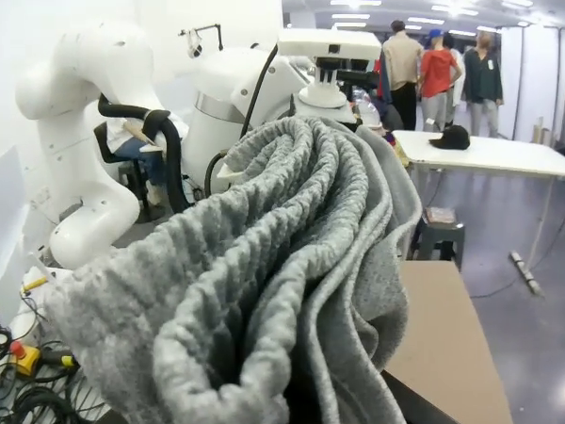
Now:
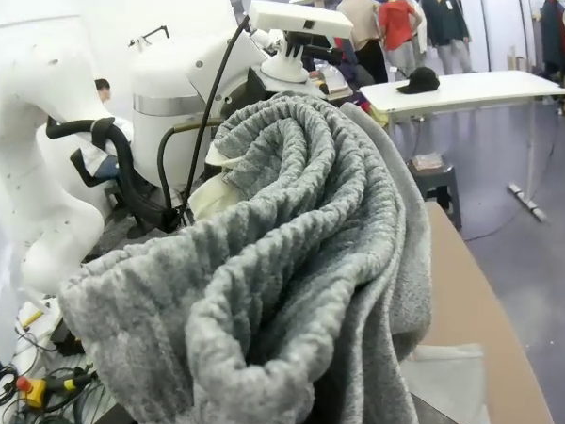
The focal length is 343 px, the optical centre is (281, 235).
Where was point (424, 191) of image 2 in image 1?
[431, 242]
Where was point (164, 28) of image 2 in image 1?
[217, 27]
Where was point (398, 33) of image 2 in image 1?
[437, 82]
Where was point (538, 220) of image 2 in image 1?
[532, 292]
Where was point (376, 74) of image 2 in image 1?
[405, 117]
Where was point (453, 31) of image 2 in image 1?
[488, 91]
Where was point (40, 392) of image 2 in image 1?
[32, 360]
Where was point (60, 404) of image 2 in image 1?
[53, 378]
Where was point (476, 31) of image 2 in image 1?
[509, 95]
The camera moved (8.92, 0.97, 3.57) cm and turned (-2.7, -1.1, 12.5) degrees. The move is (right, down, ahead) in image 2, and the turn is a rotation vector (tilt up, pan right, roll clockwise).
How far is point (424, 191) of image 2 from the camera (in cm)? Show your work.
Match in image 1: (431, 242)
Lens distortion: too large to triangulate
Depth by eye ~ 185.3 cm
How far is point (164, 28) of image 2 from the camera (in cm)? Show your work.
Match in image 1: (217, 27)
Lens distortion: too large to triangulate
Depth by eye ~ 202.7 cm
